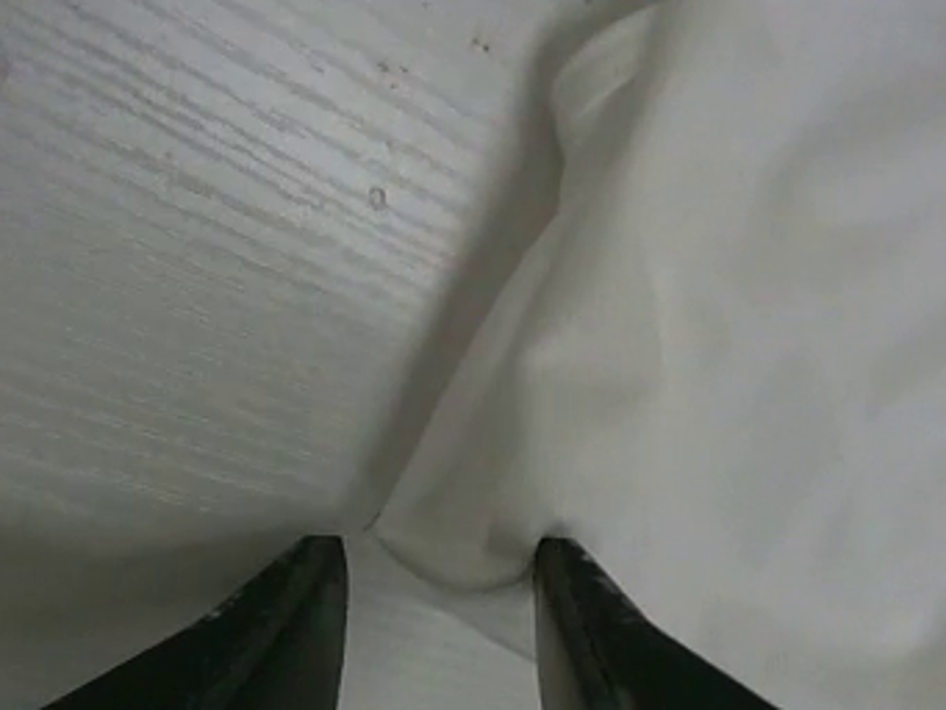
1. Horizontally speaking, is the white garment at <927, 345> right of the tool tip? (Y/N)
Y
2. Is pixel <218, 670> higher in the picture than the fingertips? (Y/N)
N
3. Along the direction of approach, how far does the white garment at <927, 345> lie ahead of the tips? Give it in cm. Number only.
7.1
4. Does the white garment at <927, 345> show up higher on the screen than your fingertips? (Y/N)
Y
